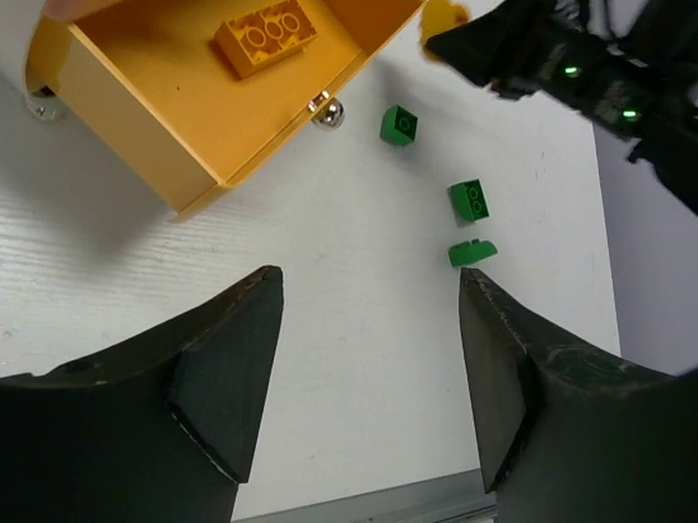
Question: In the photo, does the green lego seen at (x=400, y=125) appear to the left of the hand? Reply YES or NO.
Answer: NO

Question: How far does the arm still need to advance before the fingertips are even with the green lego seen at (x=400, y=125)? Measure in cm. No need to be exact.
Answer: 34 cm

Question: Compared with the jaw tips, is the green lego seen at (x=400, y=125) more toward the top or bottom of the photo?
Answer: top

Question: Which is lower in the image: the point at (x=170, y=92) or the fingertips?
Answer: the fingertips

